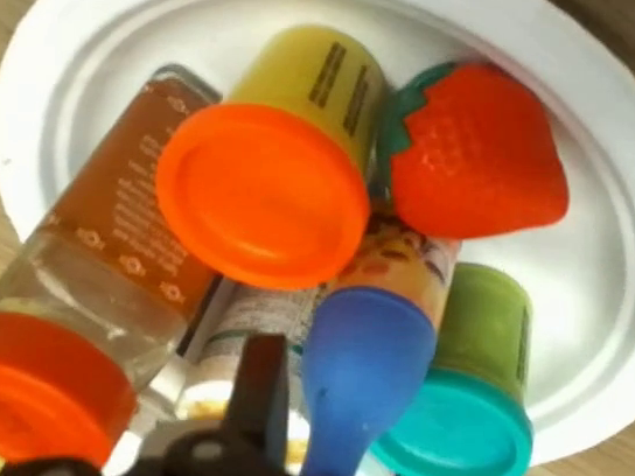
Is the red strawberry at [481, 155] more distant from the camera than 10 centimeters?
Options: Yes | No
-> Yes
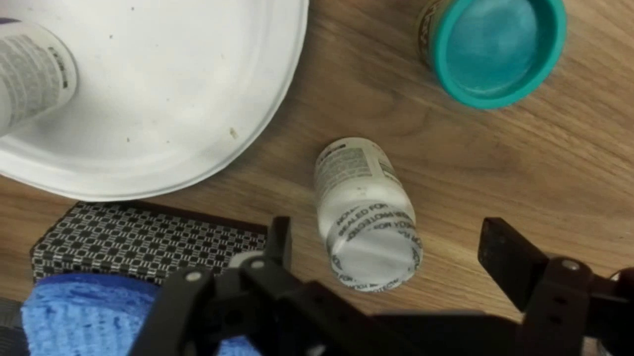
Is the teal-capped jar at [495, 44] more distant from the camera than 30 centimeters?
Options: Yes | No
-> No
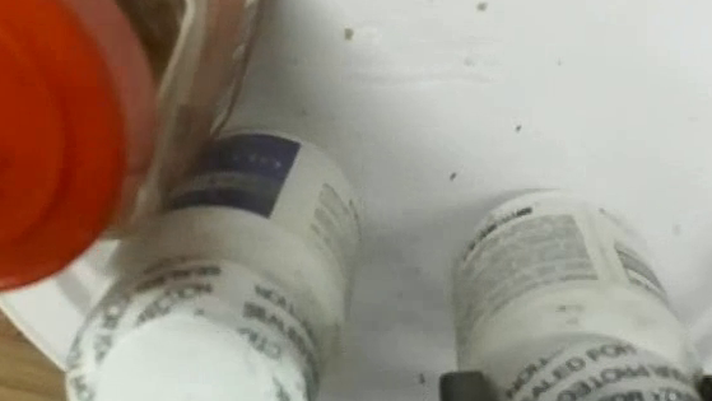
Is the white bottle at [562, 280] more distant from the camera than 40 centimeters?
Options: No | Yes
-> No
